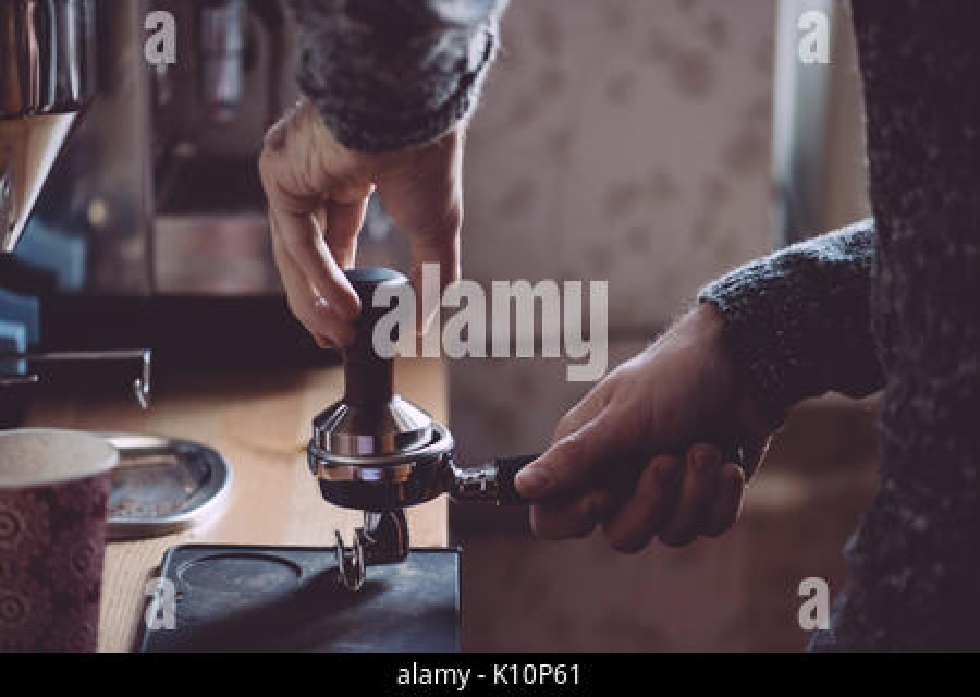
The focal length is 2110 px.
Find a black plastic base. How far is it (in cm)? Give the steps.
Position in the image: (308, 602)
Edges: (160, 615), (458, 606)
Size in the image = sqrt((458 - 160)^2 + (615 - 606)^2) = 298 px
True size: about 14.5 cm
Distance from the camera = focal length * true size / size in the image = 2110 * 14.5 / 298 = 102.7 cm
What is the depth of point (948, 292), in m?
0.828
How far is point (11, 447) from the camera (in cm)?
95.2
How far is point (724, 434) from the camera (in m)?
1.068
